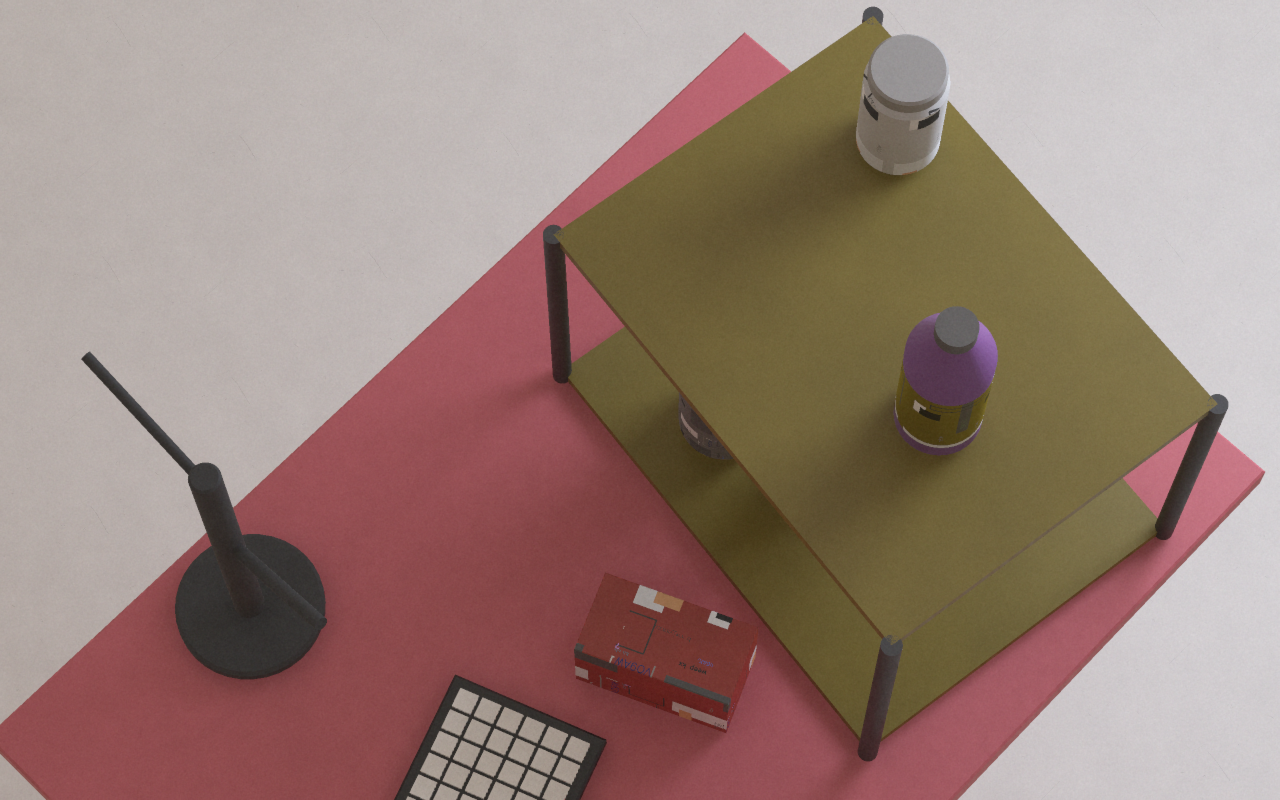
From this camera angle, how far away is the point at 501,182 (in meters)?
3.782

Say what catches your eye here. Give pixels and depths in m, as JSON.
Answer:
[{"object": "box", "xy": [665, 652], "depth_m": 2.502}, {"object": "jar", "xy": [903, 104], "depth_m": 2.331}]

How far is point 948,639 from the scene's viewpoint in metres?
2.576

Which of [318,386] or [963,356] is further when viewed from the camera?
[318,386]

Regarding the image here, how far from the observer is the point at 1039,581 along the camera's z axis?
2594 mm

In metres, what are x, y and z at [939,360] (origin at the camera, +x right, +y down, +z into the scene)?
(0.204, -0.027, 2.235)

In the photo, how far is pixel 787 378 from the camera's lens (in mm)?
2376

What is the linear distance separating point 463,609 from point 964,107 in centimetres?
141.8

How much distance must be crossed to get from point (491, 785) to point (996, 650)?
409mm

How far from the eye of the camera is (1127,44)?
3.847 m

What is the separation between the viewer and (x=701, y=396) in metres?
2.371

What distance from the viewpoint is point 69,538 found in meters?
3.620

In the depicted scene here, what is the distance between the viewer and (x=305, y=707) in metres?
2.567

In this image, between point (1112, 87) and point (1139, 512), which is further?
point (1112, 87)

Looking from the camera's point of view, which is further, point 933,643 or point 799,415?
point 933,643

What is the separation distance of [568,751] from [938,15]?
1.565m

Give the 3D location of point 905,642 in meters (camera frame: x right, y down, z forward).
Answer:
(0.208, 0.190, 2.575)

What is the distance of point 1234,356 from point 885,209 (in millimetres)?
1366
